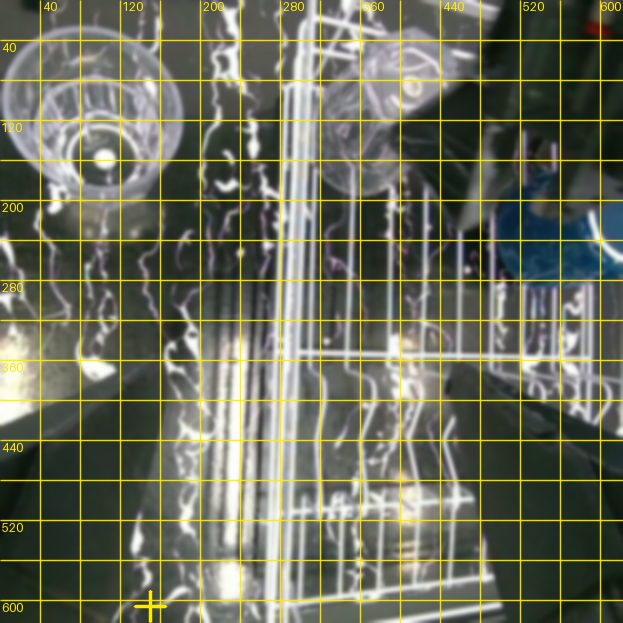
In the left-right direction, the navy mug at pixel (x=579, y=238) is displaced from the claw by 6.8 in to the right.
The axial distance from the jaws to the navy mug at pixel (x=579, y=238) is 6.9 in.
